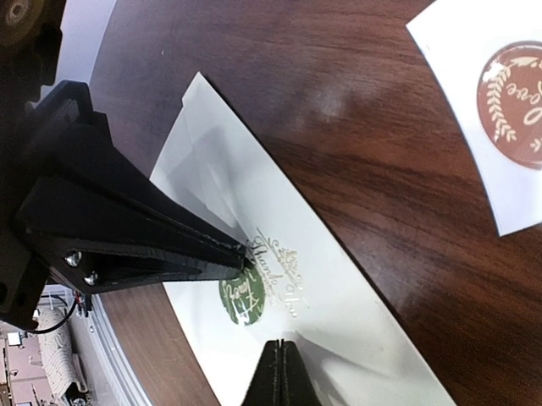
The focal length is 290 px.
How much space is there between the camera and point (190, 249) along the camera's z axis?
3.65 inches

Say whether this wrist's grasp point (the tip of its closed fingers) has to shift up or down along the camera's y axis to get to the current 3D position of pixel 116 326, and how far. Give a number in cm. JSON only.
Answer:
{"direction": "down", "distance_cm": 8.1}

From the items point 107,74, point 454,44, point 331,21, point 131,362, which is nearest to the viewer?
point 454,44

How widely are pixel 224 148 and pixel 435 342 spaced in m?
0.112

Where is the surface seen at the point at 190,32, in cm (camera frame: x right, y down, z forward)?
(-5.5, -11.0, 15.9)

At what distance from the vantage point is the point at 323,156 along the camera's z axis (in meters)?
0.093

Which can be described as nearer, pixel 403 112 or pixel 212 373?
pixel 403 112

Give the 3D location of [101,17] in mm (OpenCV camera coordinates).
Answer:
(-329, -349, 396)

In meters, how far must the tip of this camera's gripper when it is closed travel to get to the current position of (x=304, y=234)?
0.044

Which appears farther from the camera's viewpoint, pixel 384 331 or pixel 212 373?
pixel 212 373

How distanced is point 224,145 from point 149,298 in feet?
0.437

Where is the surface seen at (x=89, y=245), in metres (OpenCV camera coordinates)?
(-0.057, 0.014, 0.075)

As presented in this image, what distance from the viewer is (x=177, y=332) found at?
0.160 m

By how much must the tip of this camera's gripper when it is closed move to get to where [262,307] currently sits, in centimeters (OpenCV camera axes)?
(-0.7, -1.2, 1.7)

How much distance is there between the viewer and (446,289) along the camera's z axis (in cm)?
6.5

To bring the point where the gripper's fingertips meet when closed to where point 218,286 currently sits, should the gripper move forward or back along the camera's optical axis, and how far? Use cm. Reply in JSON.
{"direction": "forward", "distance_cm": 3.6}

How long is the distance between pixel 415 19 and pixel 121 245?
0.378 ft

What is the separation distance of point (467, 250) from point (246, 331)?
93 mm

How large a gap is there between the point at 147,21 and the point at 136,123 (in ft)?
0.375

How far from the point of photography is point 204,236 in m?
0.098

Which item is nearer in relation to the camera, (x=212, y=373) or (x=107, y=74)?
(x=212, y=373)

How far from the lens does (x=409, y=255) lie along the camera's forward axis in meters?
0.073

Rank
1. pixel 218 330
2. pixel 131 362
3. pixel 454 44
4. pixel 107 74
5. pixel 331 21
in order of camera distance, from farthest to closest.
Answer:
pixel 107 74 → pixel 131 362 → pixel 218 330 → pixel 331 21 → pixel 454 44

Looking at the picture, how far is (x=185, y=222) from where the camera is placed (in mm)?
95

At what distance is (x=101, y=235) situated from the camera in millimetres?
76

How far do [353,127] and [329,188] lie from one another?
2.1 cm

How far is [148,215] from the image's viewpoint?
0.293ft
